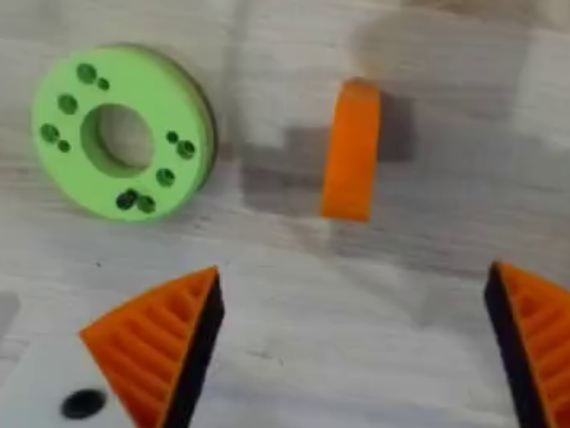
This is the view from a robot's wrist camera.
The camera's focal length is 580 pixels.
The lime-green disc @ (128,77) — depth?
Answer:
around 281 millimetres
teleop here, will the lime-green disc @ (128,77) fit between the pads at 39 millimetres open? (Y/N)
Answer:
N
